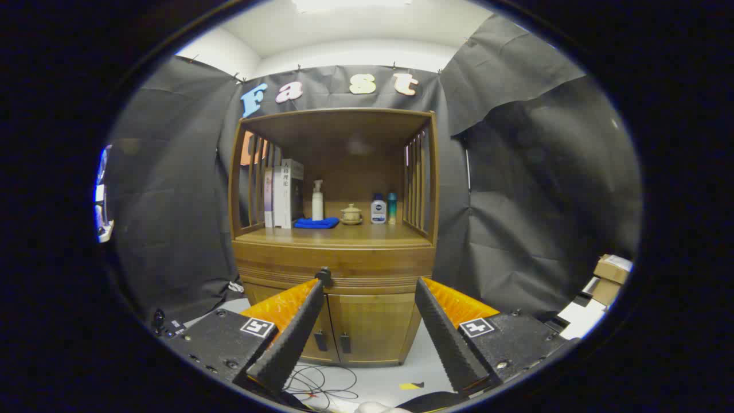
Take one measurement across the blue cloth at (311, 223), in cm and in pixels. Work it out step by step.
Real span: about 15.6 cm
Opposite edges: (295, 223), (338, 223)
Span in the image = 338 - 295 = 43 px
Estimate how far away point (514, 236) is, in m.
0.683
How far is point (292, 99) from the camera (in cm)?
102.8
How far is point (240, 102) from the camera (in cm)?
99.3
